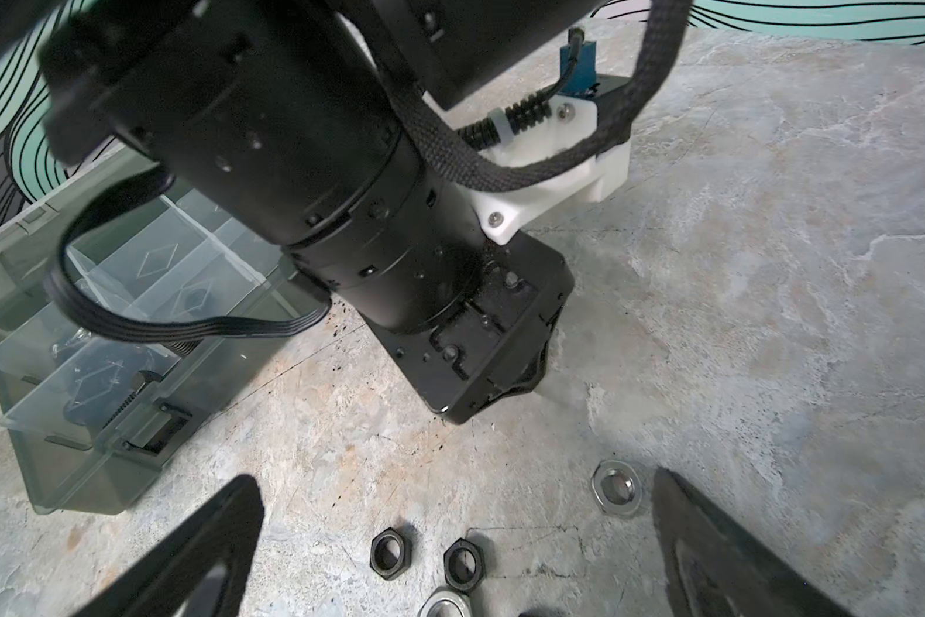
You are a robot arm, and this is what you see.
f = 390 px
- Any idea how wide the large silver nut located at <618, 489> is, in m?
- About 0.021 meters.
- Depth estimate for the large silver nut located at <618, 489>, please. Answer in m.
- About 0.185 meters.
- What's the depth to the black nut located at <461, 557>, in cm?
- About 18.6 centimeters.
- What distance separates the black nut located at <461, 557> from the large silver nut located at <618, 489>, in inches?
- About 3.1 inches.
